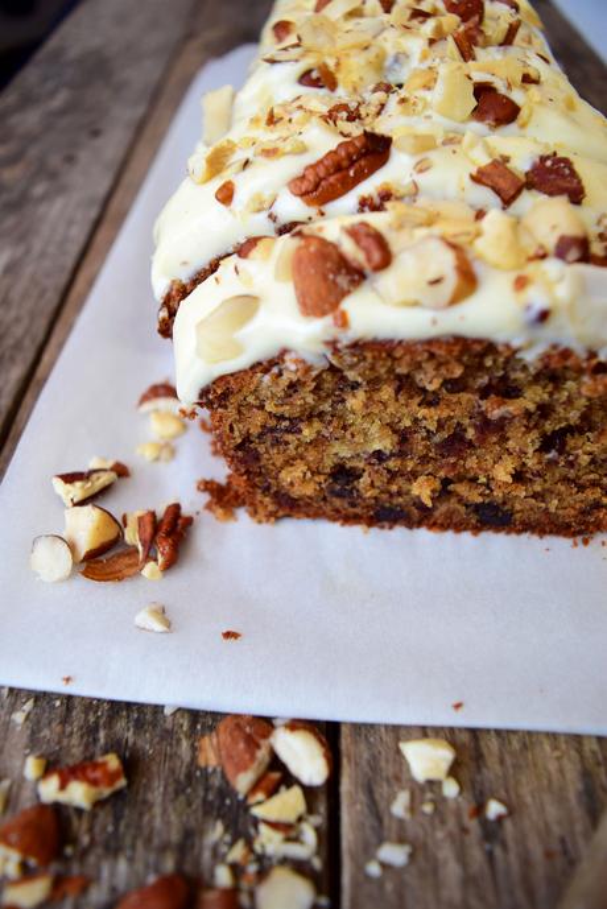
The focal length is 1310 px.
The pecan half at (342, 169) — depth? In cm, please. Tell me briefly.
Estimated at 30.0 centimeters.
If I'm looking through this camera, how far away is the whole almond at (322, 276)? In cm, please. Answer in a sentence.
I'd estimate 28.1 centimeters.
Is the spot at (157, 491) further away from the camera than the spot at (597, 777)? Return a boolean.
True
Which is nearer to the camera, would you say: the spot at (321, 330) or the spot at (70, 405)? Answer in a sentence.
The spot at (321, 330) is closer to the camera.
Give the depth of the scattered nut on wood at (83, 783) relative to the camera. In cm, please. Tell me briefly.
27.3 centimeters.
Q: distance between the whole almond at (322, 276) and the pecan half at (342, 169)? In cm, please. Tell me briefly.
Estimated: 3.3 centimeters.
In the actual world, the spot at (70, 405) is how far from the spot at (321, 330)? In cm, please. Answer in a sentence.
I'd say 10.2 centimeters.
